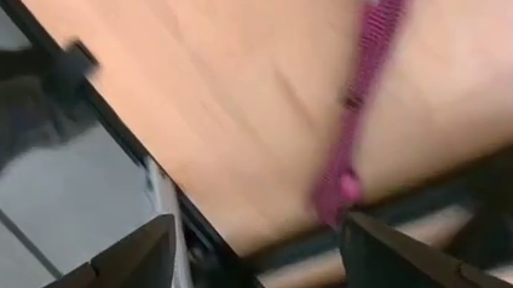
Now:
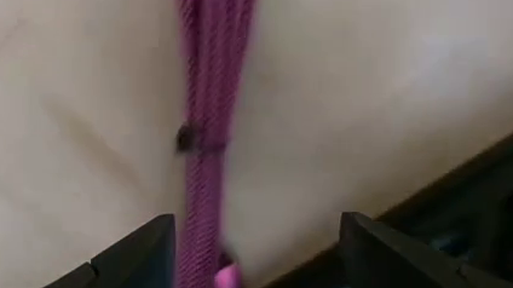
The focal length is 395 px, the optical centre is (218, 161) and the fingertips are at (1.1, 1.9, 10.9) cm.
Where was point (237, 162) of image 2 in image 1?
[372, 118]
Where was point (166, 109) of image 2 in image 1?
[336, 81]
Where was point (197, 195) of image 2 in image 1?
[347, 133]
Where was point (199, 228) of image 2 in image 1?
[340, 151]
